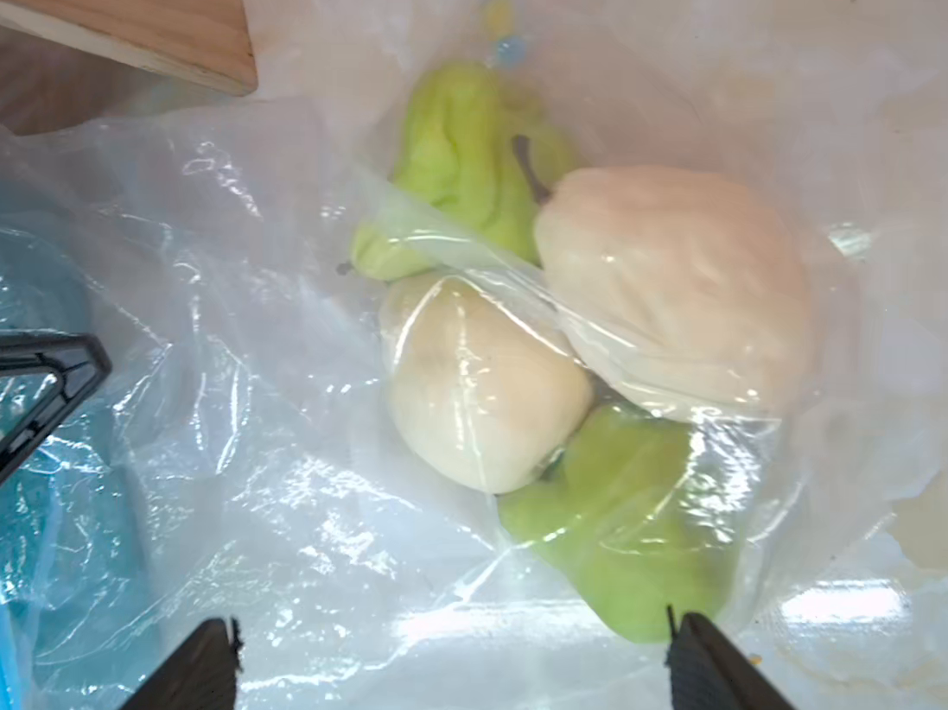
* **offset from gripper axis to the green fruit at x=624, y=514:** right by 56 millimetres and down by 45 millimetres
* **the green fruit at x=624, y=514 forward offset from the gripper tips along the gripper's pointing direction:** 78 millimetres
